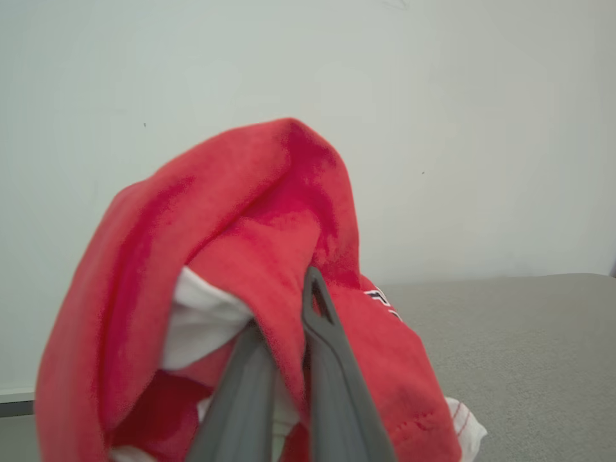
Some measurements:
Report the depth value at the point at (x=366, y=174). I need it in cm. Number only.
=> 65.5
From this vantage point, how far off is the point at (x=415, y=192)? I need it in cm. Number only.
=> 69.9
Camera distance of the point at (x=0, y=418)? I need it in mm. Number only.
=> 576
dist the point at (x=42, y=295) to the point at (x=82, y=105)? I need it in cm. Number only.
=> 35.2
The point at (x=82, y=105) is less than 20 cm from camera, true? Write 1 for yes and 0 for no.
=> 0
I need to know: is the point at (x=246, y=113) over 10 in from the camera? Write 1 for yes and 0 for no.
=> 1
